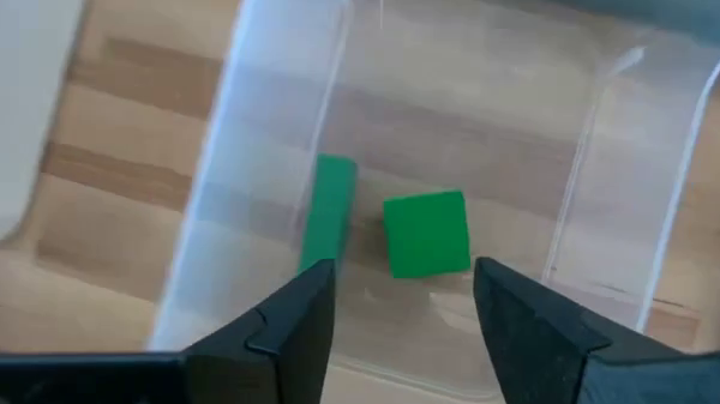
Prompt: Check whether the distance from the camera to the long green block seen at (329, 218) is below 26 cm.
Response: Yes.

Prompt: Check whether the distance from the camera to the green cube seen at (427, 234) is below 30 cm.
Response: Yes.

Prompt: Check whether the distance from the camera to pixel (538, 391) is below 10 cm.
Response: Yes.

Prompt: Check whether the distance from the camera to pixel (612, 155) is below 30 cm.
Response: Yes.

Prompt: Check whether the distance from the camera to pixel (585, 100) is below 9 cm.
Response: No.

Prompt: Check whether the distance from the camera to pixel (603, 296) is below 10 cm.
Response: No.

